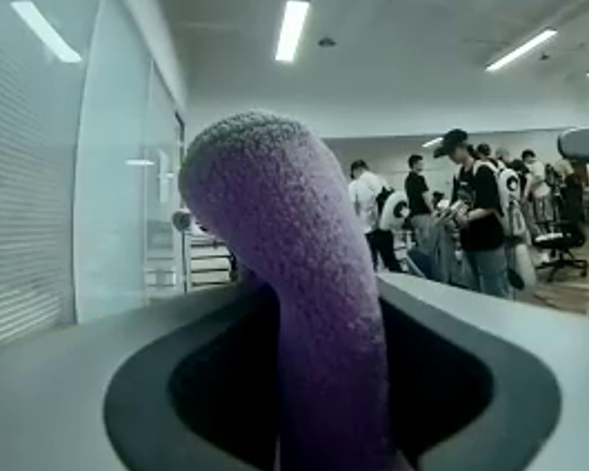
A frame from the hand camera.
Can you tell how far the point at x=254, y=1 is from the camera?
3.41 m

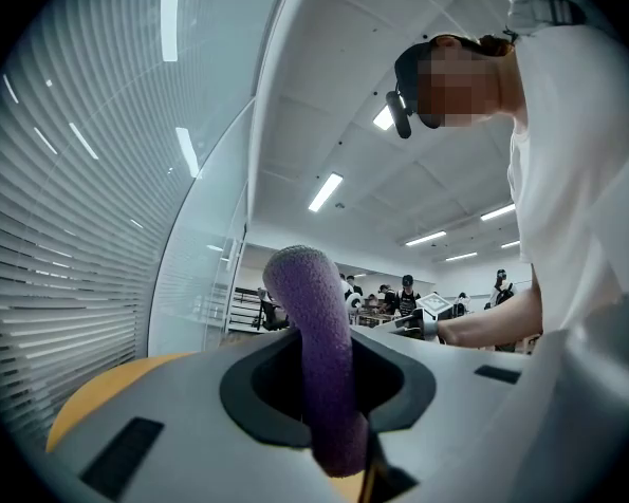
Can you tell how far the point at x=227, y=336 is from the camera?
2.78 m

